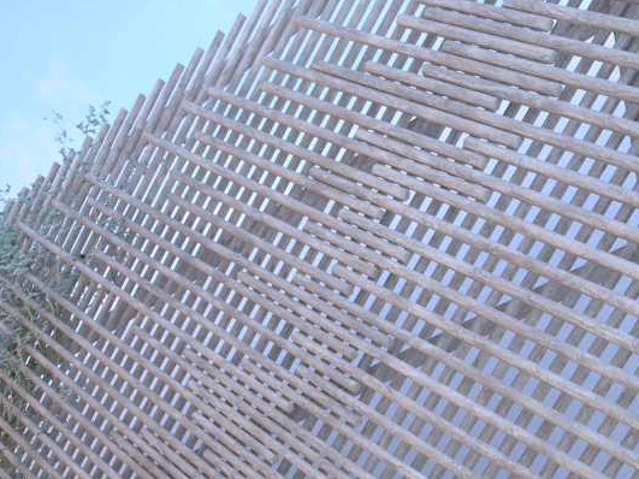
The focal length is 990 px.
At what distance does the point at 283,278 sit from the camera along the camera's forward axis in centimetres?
360

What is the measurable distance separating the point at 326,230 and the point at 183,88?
130 centimetres

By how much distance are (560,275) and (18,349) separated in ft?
8.02

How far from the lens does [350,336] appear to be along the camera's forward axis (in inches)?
124

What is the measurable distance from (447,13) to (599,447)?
1.57 metres

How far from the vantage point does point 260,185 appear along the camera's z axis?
12.4ft

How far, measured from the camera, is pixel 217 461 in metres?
3.29

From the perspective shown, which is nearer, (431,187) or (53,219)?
(431,187)

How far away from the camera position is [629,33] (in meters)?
3.03

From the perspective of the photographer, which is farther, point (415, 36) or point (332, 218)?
point (415, 36)

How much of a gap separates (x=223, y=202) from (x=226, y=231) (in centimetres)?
12

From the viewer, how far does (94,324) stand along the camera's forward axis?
4.10m

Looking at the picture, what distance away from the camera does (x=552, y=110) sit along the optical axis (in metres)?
3.07

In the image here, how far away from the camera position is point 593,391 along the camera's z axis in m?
2.58

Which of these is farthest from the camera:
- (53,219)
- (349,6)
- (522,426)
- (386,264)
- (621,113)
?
(53,219)

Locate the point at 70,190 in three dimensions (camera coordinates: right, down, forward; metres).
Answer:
(-1.06, -0.17, 4.76)

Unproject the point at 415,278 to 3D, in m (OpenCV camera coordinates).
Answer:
(0.28, 0.10, 3.09)

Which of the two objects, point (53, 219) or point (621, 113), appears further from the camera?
point (53, 219)

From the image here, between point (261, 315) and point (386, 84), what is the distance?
792 millimetres

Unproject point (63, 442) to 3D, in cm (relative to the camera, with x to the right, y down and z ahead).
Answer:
(-102, 75, 404)

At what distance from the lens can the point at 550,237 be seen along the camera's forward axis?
9.32 feet

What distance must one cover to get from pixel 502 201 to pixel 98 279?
179cm

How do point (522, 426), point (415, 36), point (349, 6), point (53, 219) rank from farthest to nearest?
point (53, 219) > point (349, 6) > point (415, 36) > point (522, 426)
